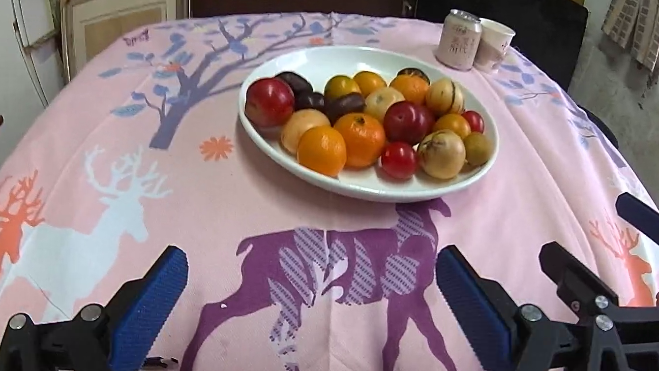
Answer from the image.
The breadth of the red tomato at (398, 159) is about 2.9 centimeters.
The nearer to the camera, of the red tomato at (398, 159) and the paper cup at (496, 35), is the red tomato.
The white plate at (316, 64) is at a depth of 35.7 centimeters.
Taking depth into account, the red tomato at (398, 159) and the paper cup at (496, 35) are 35.9 centimeters apart.
